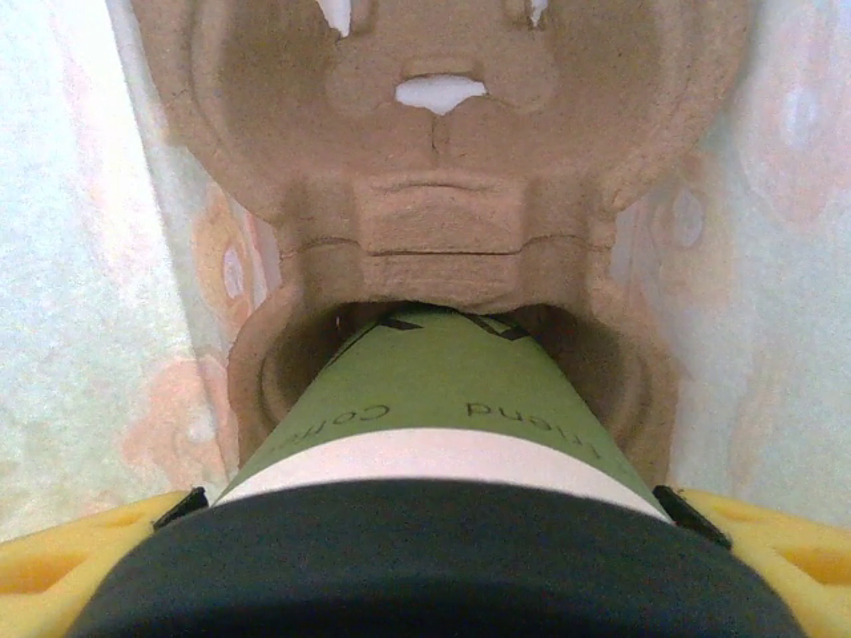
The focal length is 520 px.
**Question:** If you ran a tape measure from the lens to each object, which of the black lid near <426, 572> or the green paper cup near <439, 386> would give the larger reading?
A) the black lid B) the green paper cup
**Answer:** B

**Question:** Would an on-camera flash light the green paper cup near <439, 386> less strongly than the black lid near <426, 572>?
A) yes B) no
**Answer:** A

